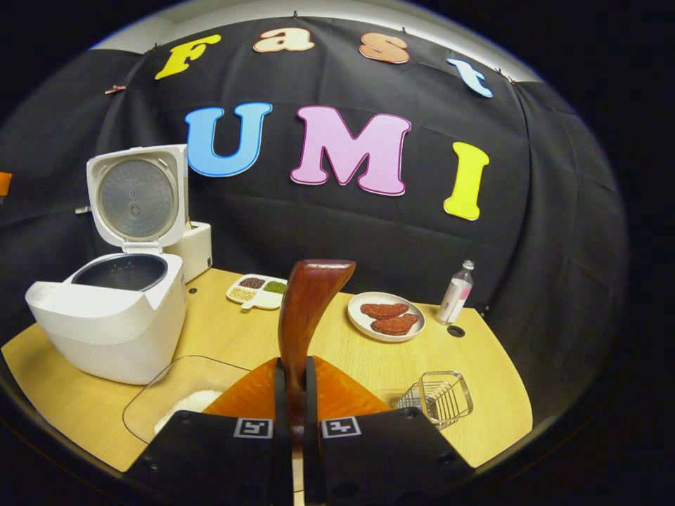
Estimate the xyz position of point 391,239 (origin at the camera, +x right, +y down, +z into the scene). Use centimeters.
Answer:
(17.5, -4.7, 71.2)

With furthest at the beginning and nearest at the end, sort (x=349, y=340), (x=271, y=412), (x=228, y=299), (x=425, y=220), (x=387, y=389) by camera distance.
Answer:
(x=425, y=220) > (x=228, y=299) > (x=349, y=340) > (x=387, y=389) > (x=271, y=412)

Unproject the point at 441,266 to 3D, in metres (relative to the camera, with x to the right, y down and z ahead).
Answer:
(0.375, 0.049, 0.738)

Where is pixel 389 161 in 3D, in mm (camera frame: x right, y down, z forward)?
(173, -313, 630)

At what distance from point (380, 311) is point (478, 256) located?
488mm

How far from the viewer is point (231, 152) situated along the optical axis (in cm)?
60.8

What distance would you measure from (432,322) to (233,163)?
80.0 centimetres

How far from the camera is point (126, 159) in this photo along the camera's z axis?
242 millimetres

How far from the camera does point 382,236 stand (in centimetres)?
70.9

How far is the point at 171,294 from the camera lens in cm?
27.5

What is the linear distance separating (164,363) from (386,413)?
326 millimetres

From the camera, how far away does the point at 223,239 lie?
0.714 meters

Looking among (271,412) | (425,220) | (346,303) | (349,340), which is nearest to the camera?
(271,412)

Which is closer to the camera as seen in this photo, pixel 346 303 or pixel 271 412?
pixel 271 412

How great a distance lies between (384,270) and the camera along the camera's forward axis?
746 mm

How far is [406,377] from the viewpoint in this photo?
342mm

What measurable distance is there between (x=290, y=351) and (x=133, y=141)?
3.202ft

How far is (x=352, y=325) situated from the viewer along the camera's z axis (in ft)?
1.633

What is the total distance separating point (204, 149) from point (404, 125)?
0.667 metres

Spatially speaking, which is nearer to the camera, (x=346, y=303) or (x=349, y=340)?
(x=349, y=340)

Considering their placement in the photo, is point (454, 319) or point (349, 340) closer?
point (349, 340)

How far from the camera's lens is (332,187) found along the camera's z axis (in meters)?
0.660

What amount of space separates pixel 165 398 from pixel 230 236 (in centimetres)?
63.5
